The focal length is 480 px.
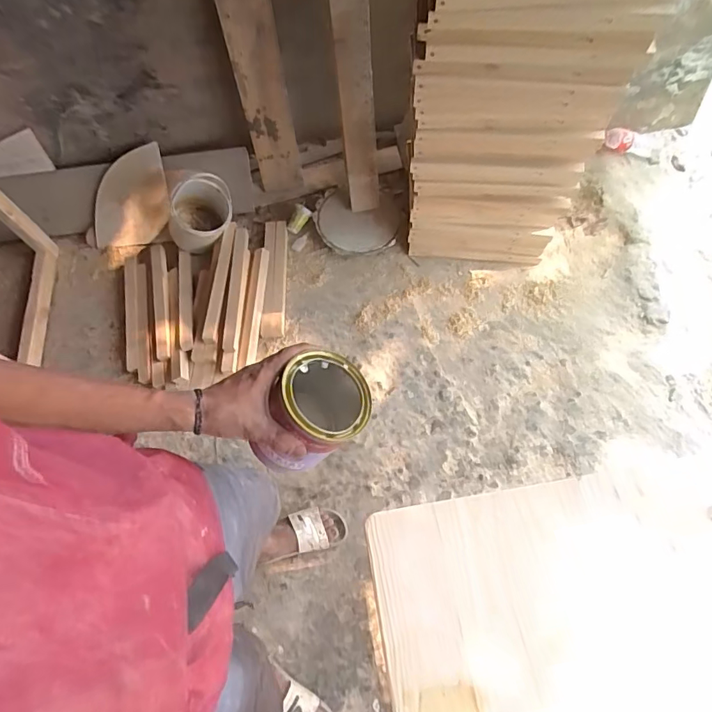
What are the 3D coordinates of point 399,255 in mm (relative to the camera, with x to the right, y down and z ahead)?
(149, -341, 1646)

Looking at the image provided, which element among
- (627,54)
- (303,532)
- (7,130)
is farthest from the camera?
(7,130)

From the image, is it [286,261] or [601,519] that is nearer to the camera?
[601,519]

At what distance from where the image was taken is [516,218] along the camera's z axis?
1.454 metres

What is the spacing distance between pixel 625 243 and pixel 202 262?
1422 mm

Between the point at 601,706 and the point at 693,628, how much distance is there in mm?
127

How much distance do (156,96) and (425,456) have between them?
1.381 m

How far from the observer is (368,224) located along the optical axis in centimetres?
165.9

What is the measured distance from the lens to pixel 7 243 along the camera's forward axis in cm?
168.2

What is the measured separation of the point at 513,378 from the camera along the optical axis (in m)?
1.448

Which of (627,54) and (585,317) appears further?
(585,317)

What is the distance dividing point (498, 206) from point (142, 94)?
1.157m

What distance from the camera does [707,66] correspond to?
1.615m

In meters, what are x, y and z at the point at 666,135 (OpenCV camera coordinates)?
(1.175, -0.836, 1.826)

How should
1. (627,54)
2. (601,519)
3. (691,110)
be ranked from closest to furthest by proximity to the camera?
(601,519)
(627,54)
(691,110)

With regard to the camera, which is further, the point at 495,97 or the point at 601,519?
the point at 495,97

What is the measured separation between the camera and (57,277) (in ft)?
5.427

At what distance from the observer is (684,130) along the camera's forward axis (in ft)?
6.122

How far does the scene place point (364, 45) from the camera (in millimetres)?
1258

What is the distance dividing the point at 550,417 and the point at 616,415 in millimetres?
183

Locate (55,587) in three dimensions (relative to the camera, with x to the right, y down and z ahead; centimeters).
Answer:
(-15.3, 11.8, 24.6)

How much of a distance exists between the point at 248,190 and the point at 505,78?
989 mm

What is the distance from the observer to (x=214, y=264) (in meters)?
1.567
